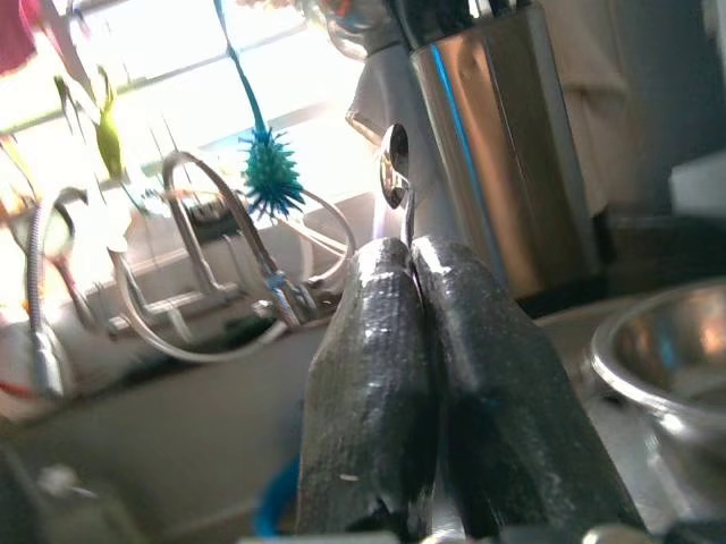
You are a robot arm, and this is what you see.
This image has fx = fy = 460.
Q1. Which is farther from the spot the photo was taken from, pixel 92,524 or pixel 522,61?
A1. pixel 92,524

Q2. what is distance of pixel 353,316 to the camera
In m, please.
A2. roughly 0.066 m

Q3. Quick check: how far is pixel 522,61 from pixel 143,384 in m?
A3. roughly 0.553 m

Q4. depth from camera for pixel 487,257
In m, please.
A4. roughly 0.386 m

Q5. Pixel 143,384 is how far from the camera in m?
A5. roughly 0.567 m

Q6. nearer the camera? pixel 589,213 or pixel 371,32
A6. pixel 589,213

